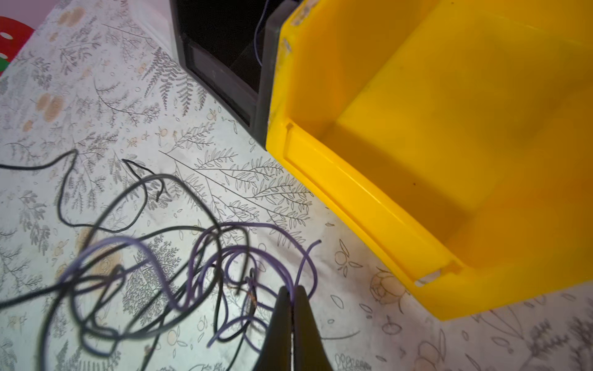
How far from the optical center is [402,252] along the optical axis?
9.2cm

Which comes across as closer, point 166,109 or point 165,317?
point 165,317

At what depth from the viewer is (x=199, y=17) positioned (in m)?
0.163

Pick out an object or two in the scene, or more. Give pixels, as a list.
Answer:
- purple cable [303, 263]

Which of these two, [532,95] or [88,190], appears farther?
[88,190]

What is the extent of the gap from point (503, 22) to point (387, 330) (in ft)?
0.647

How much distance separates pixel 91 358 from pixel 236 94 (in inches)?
8.97

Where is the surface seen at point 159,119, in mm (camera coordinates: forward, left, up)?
(222, 143, 62)

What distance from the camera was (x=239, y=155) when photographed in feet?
0.584

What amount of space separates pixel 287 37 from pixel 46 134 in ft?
1.272

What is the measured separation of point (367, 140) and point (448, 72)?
68 mm

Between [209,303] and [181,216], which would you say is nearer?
[209,303]

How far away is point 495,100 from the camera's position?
0.419 ft

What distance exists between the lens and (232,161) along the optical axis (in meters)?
0.179

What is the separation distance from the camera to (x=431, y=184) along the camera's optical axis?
0.126m

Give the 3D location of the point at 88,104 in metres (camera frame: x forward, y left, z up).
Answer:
(0.273, 0.270, 0.095)

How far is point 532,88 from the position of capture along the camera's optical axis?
124 mm

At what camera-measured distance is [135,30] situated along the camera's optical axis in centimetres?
28.7
